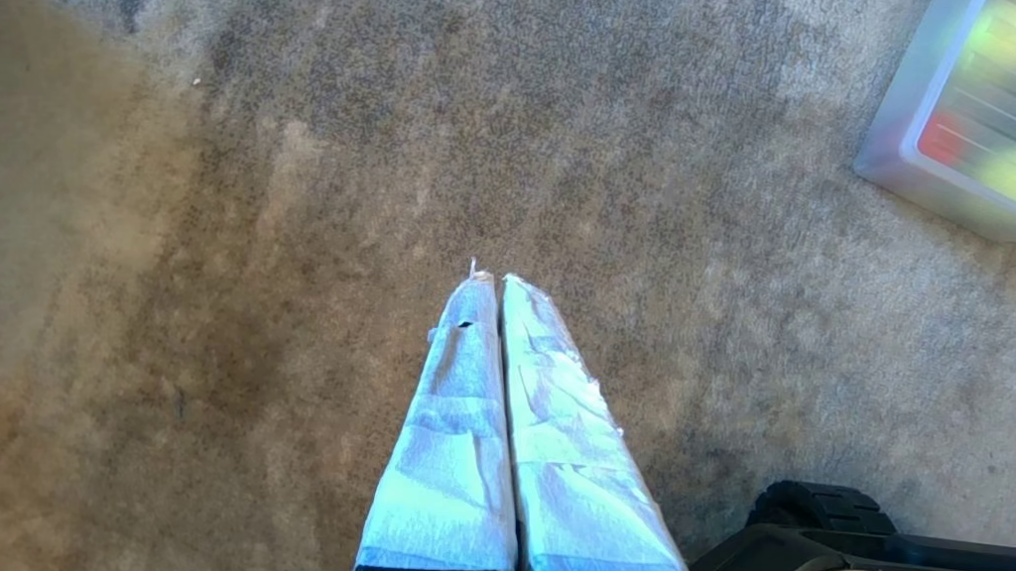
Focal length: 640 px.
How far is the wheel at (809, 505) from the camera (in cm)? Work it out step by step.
Physical size ≈ 10.0 cm
Edge pixels: (756, 501), (881, 512)
Apparent size = √((881 - 756)² + (512 - 501)²) = 125 px
Depth = focal length × physical size / apparent size = 640 × 10.0 / 125 = 51.2 cm
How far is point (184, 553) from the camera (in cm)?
57.8
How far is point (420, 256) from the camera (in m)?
0.57
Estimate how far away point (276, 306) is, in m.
0.57
